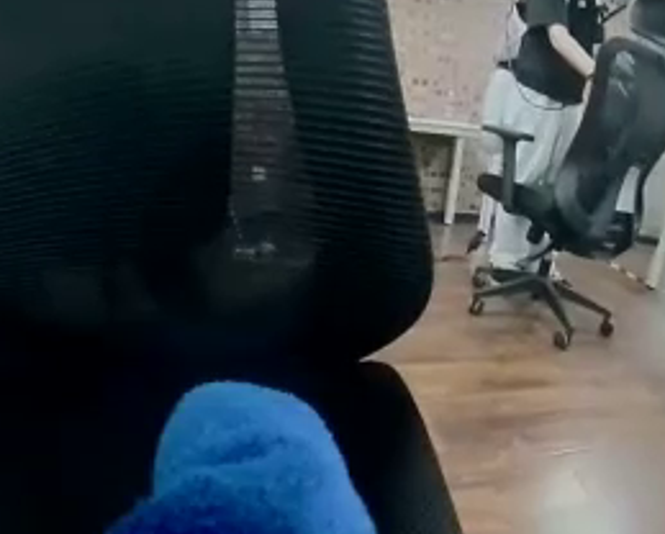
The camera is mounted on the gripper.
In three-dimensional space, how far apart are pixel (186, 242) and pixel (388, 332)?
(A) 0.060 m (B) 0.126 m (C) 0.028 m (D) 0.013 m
B
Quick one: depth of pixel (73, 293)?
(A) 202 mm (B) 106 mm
A
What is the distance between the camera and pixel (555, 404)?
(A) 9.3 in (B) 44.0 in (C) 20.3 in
B
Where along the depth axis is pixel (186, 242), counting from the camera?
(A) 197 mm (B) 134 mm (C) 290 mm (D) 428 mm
A
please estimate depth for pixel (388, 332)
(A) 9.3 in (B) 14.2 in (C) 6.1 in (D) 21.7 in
A
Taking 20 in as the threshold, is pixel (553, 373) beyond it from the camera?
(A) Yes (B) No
A
